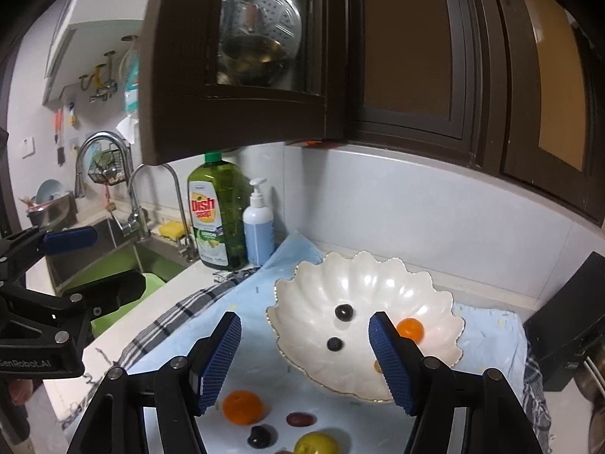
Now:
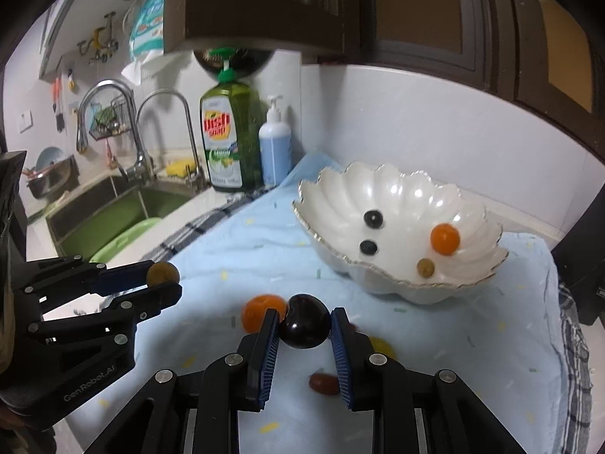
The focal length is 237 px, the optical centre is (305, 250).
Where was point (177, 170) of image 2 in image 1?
[170, 232]
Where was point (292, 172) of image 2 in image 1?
[274, 254]
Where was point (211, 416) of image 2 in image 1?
on the gripper
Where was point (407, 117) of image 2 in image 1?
[385, 205]
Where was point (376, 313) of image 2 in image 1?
[334, 406]
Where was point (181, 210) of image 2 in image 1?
[172, 283]
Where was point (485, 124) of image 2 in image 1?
[465, 209]
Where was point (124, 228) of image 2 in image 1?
hidden
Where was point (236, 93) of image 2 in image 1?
[220, 177]
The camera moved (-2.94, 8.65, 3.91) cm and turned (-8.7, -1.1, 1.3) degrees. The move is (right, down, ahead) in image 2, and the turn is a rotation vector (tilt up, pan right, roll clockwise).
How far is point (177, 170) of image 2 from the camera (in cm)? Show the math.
Same point in image 1: (170, 232)
Lens distortion: too large to triangulate
Estimated depth: about 56.0 cm
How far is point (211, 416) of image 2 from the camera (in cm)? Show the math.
Same point in image 1: it moves with the camera, so can't triangulate
Estimated depth: about 4.8 cm
